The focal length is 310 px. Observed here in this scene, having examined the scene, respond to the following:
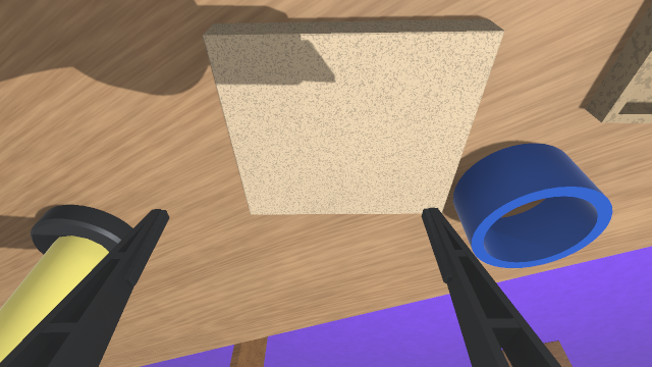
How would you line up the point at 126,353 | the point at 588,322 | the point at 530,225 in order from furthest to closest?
1. the point at 588,322
2. the point at 126,353
3. the point at 530,225

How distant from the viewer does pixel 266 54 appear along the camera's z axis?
169mm

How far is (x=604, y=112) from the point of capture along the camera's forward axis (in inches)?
7.83

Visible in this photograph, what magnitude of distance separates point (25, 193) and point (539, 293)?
227.2cm

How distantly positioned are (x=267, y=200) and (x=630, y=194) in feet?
1.016

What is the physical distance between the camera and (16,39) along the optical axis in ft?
0.612

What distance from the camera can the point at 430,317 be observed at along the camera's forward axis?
6.757ft

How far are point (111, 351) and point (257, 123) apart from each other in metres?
0.556

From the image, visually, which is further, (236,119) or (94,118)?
(94,118)

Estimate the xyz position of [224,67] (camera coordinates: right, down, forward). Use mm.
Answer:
(-57, -65, 174)

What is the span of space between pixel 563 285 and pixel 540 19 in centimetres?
213.5

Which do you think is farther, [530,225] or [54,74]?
[530,225]

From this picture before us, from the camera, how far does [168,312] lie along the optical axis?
426 millimetres

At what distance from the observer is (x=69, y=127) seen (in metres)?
0.228

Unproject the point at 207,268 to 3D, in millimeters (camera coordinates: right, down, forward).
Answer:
(-134, 96, 352)

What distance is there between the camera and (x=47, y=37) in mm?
185

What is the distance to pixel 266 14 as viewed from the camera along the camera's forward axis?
0.176 metres
